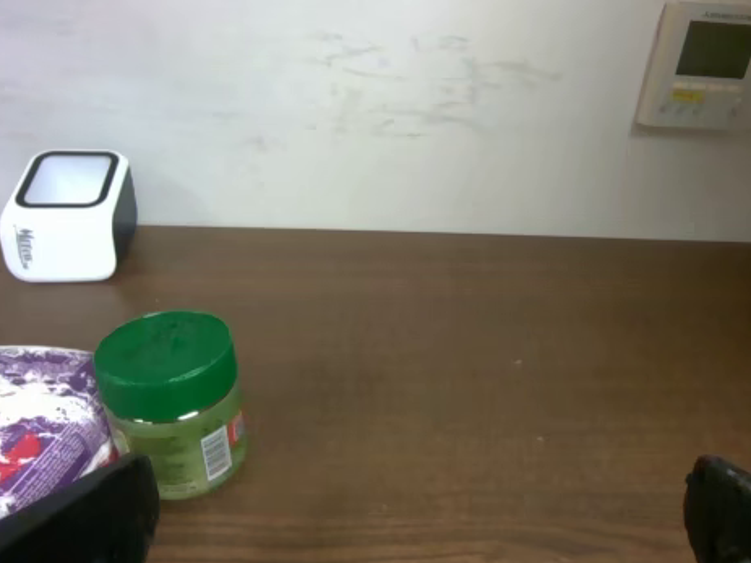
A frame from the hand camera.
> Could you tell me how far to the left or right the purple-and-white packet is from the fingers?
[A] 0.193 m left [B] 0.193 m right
A
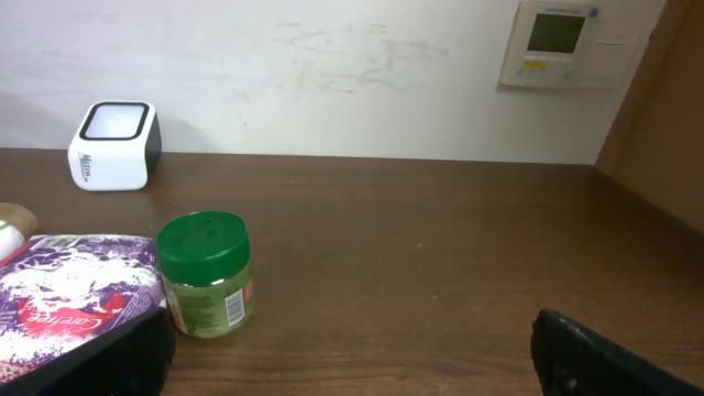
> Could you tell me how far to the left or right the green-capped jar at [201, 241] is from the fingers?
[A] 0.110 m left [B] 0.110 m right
A
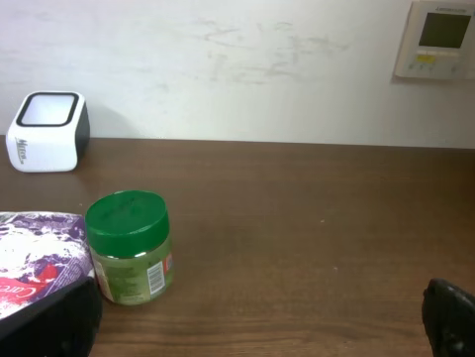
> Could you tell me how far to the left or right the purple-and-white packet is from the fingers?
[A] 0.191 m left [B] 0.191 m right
A
